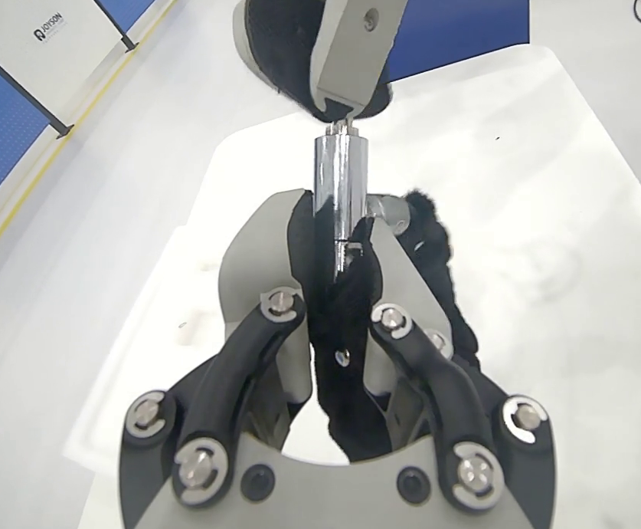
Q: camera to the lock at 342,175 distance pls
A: About 117 mm
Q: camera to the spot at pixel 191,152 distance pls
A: About 1992 mm
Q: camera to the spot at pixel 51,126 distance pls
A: About 2973 mm
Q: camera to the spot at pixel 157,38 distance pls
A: About 3653 mm
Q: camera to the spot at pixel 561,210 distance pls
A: About 357 mm
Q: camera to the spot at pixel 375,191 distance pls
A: About 480 mm
